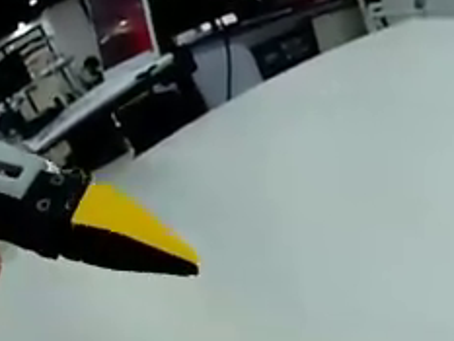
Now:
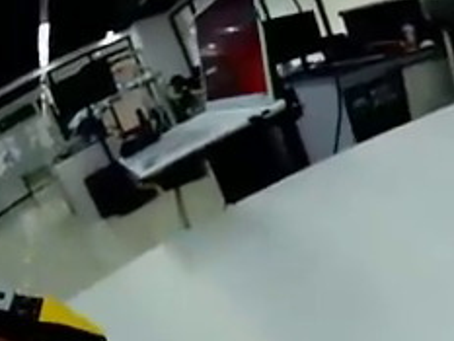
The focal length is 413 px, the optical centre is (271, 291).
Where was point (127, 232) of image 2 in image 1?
hidden
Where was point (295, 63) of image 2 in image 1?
[205, 27]
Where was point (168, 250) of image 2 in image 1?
hidden
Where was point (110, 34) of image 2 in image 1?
[21, 25]
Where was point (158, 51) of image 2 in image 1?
[70, 35]
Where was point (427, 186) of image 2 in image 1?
[317, 111]
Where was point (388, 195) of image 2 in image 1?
[277, 126]
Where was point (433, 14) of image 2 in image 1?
out of view
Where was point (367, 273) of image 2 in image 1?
[248, 197]
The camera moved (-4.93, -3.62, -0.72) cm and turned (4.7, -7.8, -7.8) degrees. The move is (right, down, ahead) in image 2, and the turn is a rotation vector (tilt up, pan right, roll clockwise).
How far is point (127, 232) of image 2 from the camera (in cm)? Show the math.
Match in image 1: hidden, so can't triangulate
Depth by eye ≈ 302.9 cm
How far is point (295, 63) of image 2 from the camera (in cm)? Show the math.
Match in image 1: (205, 27)
Lens distortion: too large to triangulate
Depth by eye ≈ 240.2 cm
